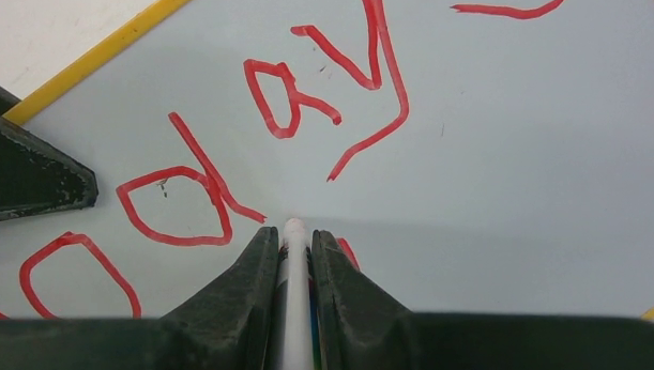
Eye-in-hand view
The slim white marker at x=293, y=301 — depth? 10.3 centimeters
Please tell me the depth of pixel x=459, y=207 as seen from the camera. 20.5 centimeters
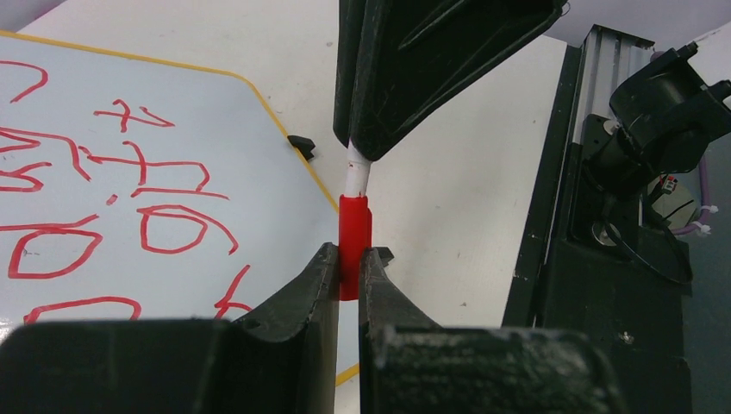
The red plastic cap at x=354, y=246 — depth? 14.1 centimeters
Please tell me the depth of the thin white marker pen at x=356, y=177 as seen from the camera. 13.6 centimeters
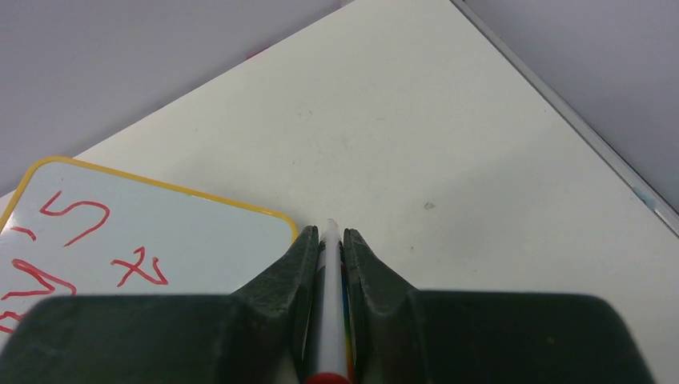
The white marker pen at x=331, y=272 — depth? 10.6 centimeters
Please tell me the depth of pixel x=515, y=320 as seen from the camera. 3.2 centimeters
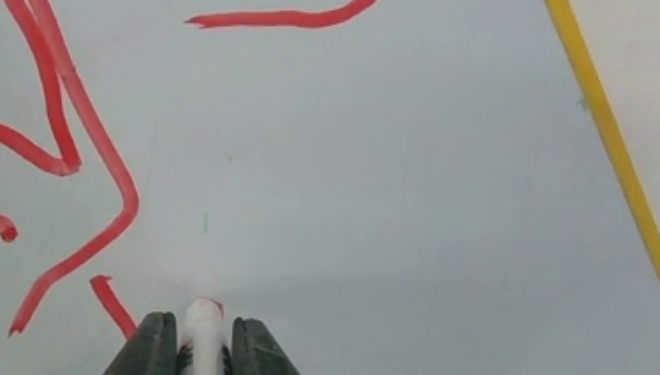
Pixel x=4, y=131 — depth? 15.0 centimeters
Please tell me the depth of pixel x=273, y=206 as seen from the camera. 18.7 centimeters
